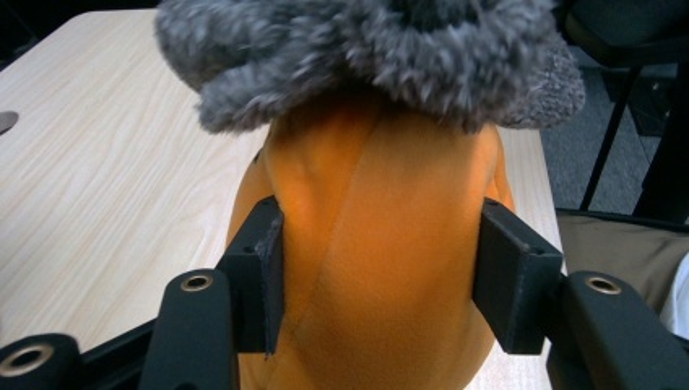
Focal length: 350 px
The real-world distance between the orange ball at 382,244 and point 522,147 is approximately 22.6 cm.
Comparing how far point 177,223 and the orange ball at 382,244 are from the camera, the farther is point 177,223.
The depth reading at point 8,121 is 36.1 cm.
